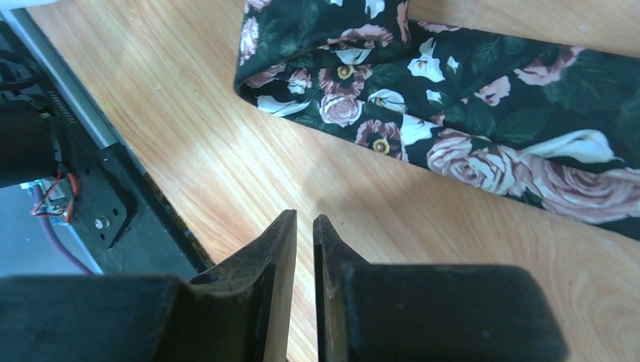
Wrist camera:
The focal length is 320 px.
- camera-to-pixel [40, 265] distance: 38 centimeters
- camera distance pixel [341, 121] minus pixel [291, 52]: 2 centimeters
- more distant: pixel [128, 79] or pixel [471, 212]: pixel [128, 79]
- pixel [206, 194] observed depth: 20 centimeters
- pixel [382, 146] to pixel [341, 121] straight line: 2 centimeters
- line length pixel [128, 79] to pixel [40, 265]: 31 centimeters
